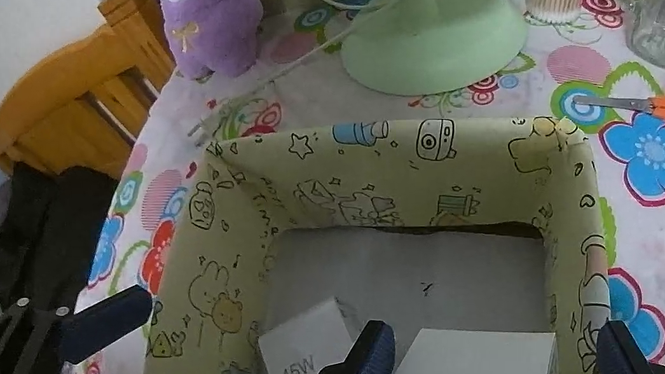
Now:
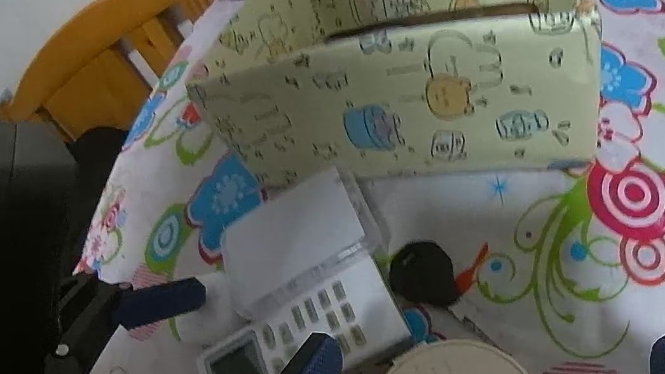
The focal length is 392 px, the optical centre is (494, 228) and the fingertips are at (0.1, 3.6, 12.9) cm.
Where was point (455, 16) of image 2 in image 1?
[437, 230]
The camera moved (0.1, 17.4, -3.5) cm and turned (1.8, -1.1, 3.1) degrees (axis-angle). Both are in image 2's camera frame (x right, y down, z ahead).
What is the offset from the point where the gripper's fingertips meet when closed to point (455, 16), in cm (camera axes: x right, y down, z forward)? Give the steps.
In image 1: (437, 230)
Lens distortion: too large to triangulate
Estimated depth ≈ 27.4 cm
Right of the camera ≈ -3.1 cm
Down from the camera ≈ -16.6 cm
Offset = (right, down, depth) - fingertips = (-3.1, -16.6, 27.4) - (0.1, 3.6, 12.9) = (-3.2, -20.2, 14.5) cm
Between the fingers? no
